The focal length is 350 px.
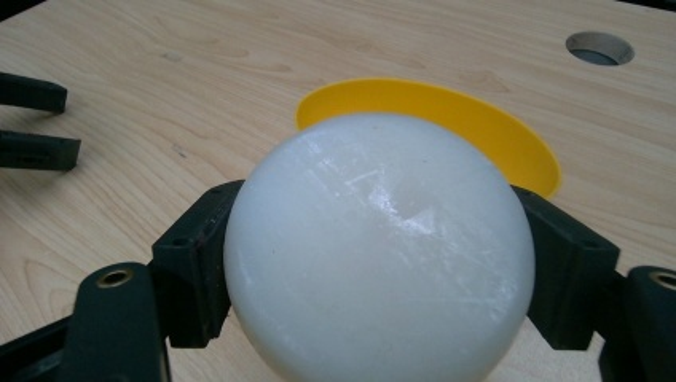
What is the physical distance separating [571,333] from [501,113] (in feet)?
0.40

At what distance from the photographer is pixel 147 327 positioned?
53 millimetres

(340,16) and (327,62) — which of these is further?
(340,16)

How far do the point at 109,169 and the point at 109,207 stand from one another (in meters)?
0.04

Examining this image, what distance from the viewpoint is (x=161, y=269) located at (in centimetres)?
6.6

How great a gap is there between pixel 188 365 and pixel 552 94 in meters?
0.29

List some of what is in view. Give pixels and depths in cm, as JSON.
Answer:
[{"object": "shiny yellow plastic bowl", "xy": [479, 132], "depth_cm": 17.8}]

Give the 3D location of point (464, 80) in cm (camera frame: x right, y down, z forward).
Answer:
(10.0, -8.7, 27.2)

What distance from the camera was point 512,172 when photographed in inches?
6.62

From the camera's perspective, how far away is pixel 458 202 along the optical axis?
6.8 centimetres

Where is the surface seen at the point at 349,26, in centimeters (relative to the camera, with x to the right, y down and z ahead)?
(1.2, -15.7, 32.9)

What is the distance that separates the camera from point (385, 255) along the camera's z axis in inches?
2.48

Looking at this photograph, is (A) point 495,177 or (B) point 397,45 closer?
(A) point 495,177

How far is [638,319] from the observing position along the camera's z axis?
0.06m

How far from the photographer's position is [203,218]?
75mm

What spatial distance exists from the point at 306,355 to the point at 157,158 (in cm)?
22.8

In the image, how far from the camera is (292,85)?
0.28m

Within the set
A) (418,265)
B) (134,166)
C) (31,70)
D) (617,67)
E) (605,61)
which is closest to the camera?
(418,265)
